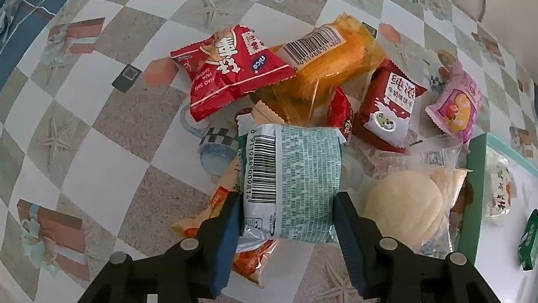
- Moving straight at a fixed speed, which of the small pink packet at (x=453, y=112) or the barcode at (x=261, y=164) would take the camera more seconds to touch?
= the small pink packet
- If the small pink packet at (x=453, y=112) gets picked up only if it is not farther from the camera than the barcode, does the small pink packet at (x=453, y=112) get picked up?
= no
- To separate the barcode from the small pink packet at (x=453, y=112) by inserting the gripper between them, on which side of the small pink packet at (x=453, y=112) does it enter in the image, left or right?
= left
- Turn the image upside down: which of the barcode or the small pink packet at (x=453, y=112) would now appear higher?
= the barcode
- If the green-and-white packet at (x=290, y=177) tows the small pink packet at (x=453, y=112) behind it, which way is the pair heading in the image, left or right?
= left
